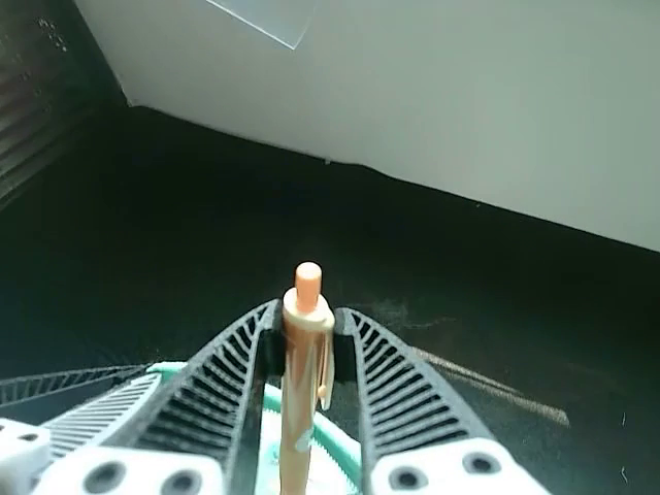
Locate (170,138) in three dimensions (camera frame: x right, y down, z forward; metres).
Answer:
(-0.243, -0.151, 0.647)

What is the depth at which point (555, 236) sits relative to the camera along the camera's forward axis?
0.446 metres

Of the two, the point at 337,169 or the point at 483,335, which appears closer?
the point at 483,335

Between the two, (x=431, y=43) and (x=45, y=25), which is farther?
(x=45, y=25)

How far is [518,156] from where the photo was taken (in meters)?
0.419

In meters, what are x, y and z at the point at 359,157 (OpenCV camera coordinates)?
(0.016, -0.103, 0.528)

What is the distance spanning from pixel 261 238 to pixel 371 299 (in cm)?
14.6

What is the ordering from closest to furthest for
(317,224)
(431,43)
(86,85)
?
(431,43) → (317,224) → (86,85)

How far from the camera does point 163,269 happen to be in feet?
1.604

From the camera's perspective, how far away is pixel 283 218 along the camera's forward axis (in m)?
0.514

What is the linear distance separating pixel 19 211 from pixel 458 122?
541mm

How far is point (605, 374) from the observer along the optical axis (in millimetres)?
357

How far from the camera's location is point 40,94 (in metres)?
0.630

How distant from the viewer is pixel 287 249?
0.484m

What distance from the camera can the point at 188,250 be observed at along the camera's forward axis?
502mm

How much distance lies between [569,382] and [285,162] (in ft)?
1.280

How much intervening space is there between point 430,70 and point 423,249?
0.165 meters

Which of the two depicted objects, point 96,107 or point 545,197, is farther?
point 96,107

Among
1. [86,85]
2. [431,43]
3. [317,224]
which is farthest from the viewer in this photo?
[86,85]

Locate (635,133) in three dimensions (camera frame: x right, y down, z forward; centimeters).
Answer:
(21.7, -8.6, 34.8)

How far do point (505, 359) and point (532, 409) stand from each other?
0.140 ft

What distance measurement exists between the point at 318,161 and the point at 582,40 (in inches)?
12.51

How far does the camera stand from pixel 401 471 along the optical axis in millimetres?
73
